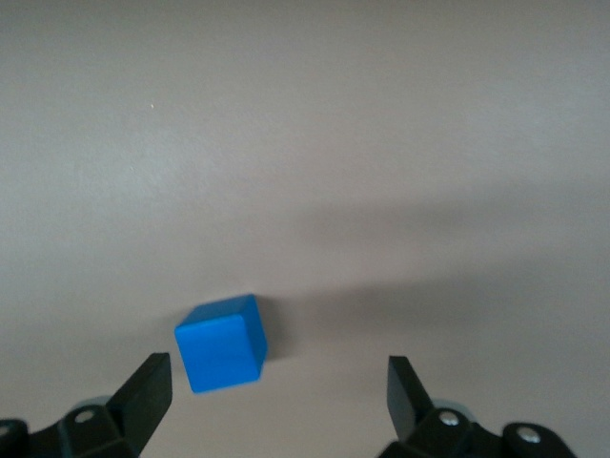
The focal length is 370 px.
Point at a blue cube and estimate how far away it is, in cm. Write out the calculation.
Position in the image: (221, 341)
Edges: (213, 303), (231, 386)
Apparent size = √((231 − 213)² + (386 − 303)²) = 85 px
Real size ≈ 6.1 cm
Distance = focal length × real size / apparent size = 370 × 6.1 / 85 = 26.6 cm
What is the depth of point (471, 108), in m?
0.28
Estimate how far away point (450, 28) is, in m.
0.27
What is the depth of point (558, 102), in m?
0.28
